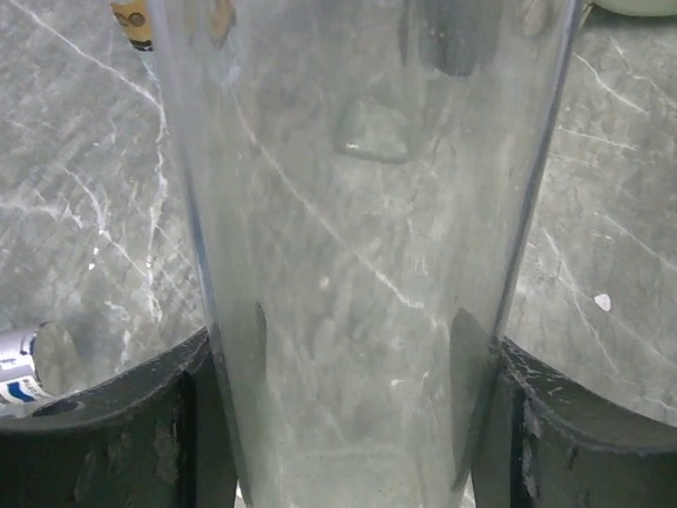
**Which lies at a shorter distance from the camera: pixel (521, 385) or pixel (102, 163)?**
Pixel (521, 385).

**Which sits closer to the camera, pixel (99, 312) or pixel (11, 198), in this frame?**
Pixel (99, 312).

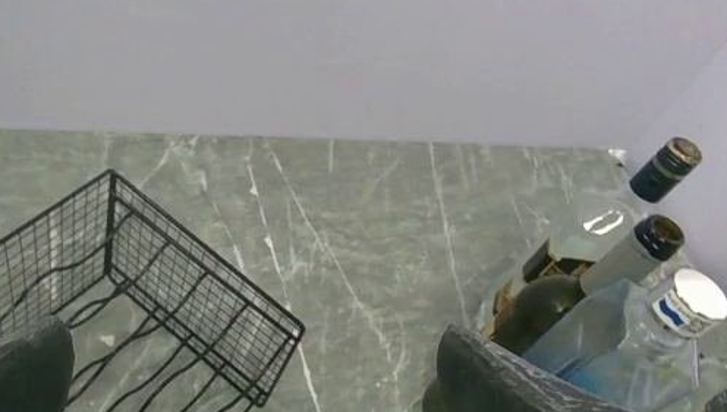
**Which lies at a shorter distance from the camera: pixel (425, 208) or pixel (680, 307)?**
Pixel (680, 307).

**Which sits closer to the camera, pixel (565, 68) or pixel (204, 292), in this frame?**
Pixel (204, 292).

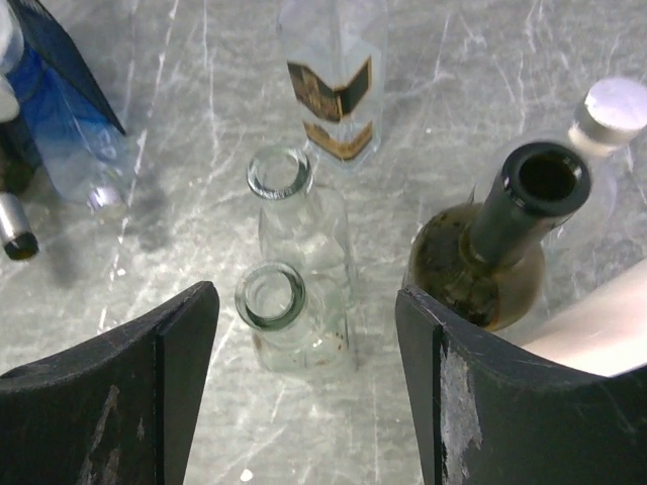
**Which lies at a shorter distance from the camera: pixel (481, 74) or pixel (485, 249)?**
Pixel (485, 249).

